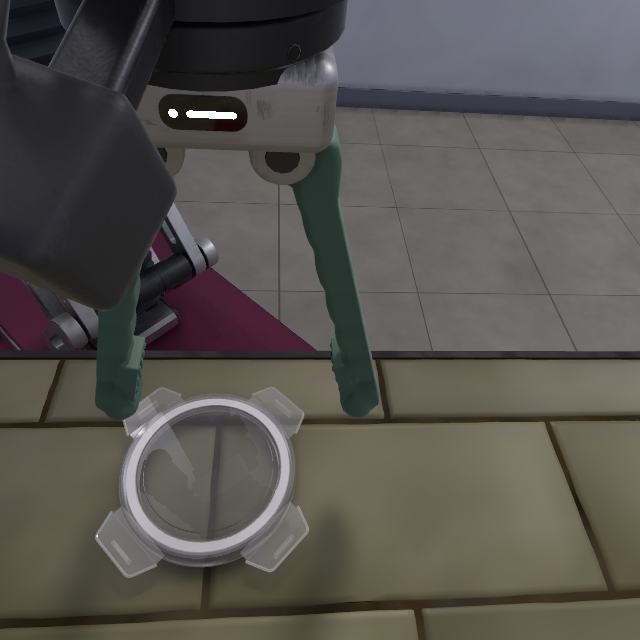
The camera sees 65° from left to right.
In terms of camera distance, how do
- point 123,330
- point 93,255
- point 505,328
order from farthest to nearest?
point 505,328 → point 123,330 → point 93,255

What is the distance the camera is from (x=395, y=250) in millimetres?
1557

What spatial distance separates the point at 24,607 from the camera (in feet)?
0.738

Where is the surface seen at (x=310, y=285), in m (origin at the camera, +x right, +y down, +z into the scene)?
(-0.027, -0.099, 1.430)

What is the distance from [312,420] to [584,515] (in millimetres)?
158

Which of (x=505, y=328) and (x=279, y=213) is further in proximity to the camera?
(x=279, y=213)

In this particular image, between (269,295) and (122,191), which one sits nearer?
(122,191)

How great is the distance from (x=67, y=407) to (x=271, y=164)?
225mm

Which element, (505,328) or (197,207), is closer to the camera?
(505,328)

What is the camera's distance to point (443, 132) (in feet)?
6.750

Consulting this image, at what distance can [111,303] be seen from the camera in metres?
0.072

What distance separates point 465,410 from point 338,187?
207mm

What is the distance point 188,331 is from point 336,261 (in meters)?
0.826

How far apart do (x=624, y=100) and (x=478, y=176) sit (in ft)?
3.018

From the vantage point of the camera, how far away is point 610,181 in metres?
1.912

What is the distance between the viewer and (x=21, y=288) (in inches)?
38.69

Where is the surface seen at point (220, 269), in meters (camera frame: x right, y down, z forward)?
(-0.288, -0.146, 1.444)

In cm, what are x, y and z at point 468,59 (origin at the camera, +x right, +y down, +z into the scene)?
(60.1, -105.5, 202.1)

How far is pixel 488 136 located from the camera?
6.774 feet

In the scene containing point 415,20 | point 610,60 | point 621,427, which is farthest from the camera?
point 610,60

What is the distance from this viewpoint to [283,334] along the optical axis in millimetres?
1054

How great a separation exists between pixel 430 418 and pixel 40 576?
21.9 cm

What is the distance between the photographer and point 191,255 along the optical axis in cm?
77.7
